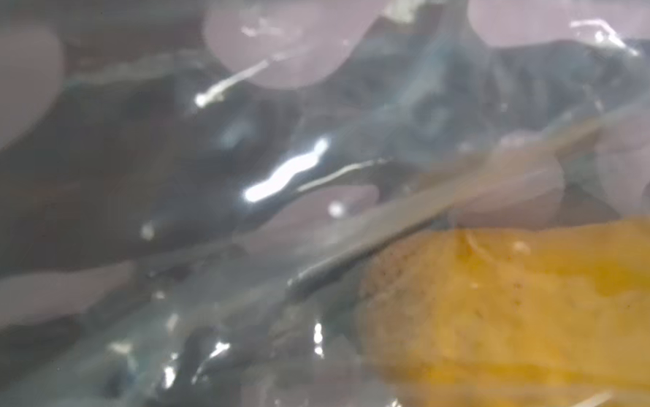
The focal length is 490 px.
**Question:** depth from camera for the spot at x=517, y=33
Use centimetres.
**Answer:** 9.5 centimetres

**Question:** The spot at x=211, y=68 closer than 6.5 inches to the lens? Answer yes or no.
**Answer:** yes

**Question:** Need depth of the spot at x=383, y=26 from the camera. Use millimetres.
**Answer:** 85 millimetres

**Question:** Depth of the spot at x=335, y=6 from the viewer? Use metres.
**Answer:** 0.081 metres

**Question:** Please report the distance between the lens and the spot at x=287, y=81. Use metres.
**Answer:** 0.082 metres

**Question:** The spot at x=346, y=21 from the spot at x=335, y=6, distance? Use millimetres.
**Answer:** 3 millimetres

